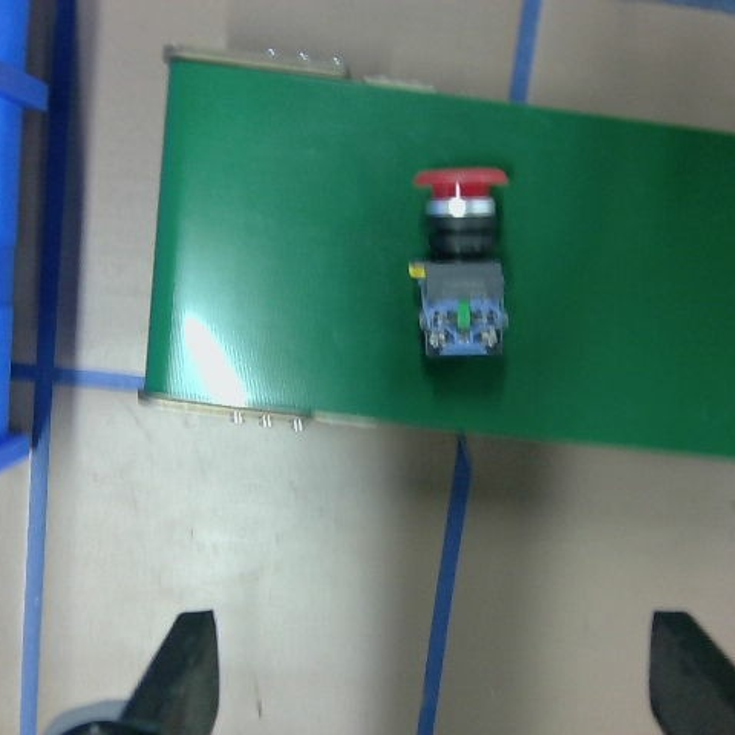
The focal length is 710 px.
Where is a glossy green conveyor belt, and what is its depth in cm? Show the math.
Location: (689, 267)
Edges: (503, 433), (537, 109)
Span in the image = √((537 - 503)² + (433 - 109)²) = 326 px
Real span ≈ 14.8 cm
Depth = focal length × real span / span in the image = 710 × 14.8 / 326 = 32.2 cm
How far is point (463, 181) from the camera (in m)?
0.318
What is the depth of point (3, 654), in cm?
42.5
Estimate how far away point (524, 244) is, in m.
0.325
